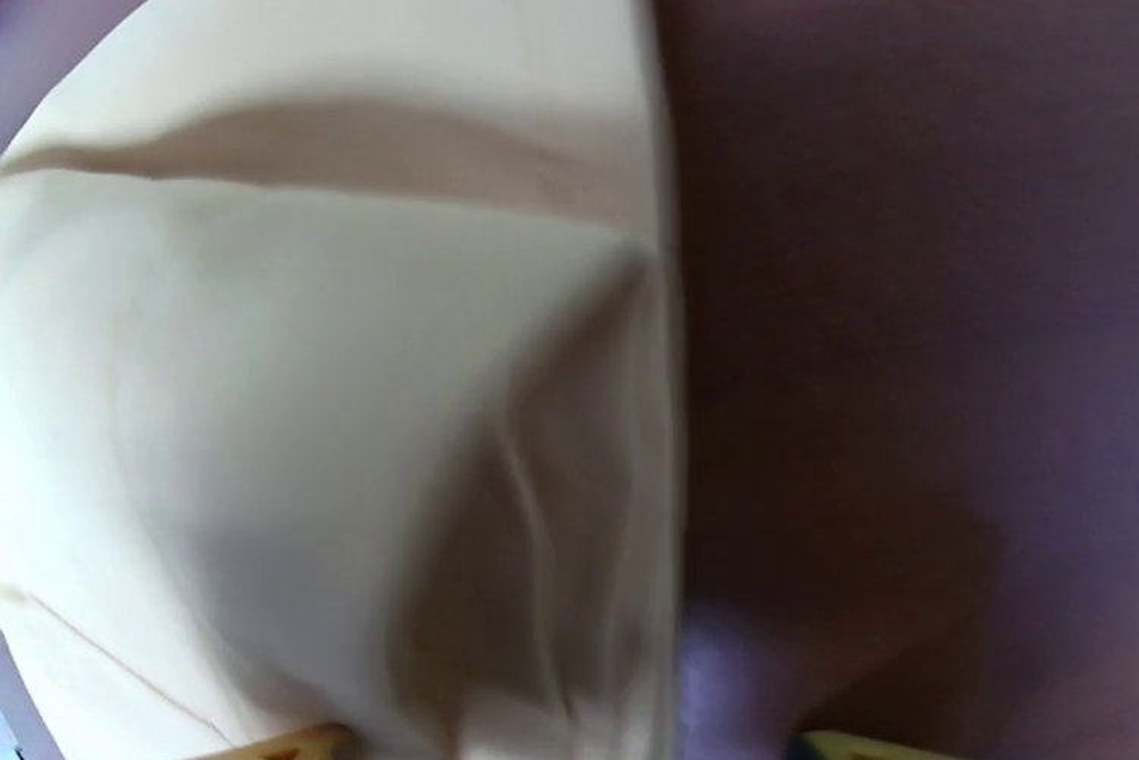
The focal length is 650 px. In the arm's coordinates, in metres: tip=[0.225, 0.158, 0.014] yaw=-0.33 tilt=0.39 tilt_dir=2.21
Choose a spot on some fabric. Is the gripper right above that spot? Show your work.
Fabric: at (338, 422)
Spot straight below the gripper: (610, 744)
Error right in the picture ≈ -0.033 m
Error up in the picture ≈ 0.052 m
Picture right, in the arm's axes = (cos(yaw), sin(yaw)) = (cos(-0.33), sin(-0.33)) = (0.946, -0.324)
Picture up, in the arm's axes = (-sin(yaw), cos(yaw)) = (0.324, 0.946)
Move = error right · picture right + error up · picture up = -0.033 · (0.946, -0.324) + 0.052 · (0.324, 0.946) = (-0.014, 0.060) m
Target = tip + move = (0.225, 0.158) + (-0.014, 0.060) = (0.211, 0.218) m
Distance to move = √((-0.014)² + 0.060²) = 0.062 m
Lined up (within 0.02 m)? 0.062 ≥ 0.02, so no
